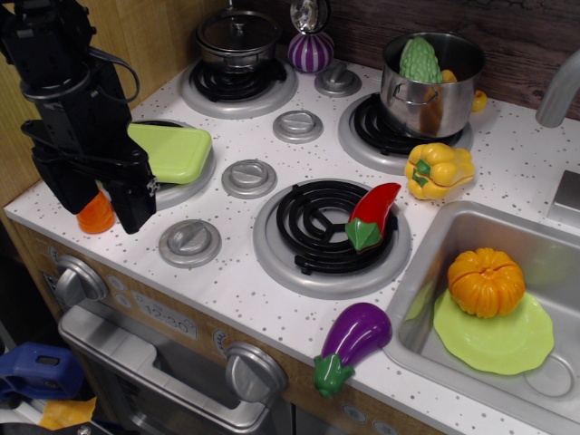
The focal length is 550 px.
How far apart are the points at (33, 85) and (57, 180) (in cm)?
8.4
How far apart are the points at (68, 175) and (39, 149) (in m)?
0.027
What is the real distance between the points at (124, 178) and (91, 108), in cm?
4.5
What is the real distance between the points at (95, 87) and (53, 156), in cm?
6.8
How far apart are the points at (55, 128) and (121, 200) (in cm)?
5.8
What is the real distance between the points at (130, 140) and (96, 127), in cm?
2.2
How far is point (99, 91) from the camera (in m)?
0.332
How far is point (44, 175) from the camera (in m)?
0.372
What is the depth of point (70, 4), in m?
0.297
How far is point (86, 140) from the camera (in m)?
0.334
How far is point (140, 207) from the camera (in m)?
0.373
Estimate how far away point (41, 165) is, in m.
0.365
